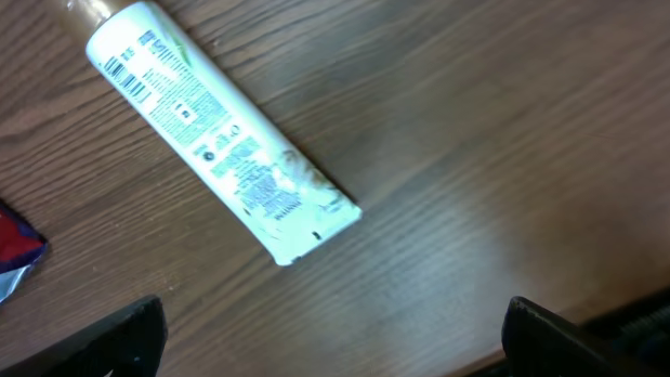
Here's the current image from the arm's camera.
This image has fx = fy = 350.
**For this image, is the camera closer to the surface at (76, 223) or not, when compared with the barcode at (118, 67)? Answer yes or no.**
no

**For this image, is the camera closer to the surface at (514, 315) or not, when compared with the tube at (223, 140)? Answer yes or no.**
yes

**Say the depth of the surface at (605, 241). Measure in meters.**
Somewhere near 0.288 meters.

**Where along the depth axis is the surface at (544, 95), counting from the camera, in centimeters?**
The surface at (544, 95) sits about 24.9 centimeters away.

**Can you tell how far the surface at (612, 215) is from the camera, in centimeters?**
It's 28.1 centimeters away.

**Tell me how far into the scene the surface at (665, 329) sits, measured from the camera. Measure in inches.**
About 10.5 inches from the camera.

